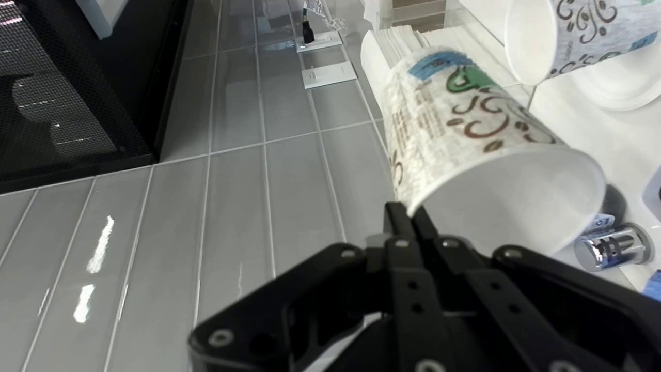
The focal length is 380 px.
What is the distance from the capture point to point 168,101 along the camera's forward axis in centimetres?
77.0

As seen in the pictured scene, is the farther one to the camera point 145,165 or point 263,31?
point 263,31

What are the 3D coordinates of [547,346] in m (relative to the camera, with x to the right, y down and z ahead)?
(0.042, 0.031, 0.075)

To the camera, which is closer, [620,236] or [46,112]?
[620,236]

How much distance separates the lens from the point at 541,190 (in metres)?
0.177

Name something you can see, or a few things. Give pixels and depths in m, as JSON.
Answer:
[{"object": "patterned paper cup", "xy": [460, 114], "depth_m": 0.158}]

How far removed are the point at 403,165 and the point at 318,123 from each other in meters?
0.535

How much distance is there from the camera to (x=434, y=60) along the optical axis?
0.204 metres

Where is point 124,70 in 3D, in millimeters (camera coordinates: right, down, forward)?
(-353, -198, 644)

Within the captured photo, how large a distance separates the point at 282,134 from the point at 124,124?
0.826 ft

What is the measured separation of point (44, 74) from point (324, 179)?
16.52 inches

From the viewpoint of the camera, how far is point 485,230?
19.5 cm

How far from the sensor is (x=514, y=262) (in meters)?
0.116

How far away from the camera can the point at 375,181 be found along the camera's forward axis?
584 millimetres

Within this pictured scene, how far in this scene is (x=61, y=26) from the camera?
493 millimetres

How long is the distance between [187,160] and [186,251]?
7.62 inches

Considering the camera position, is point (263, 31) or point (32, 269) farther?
point (263, 31)

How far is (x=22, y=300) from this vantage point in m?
0.504
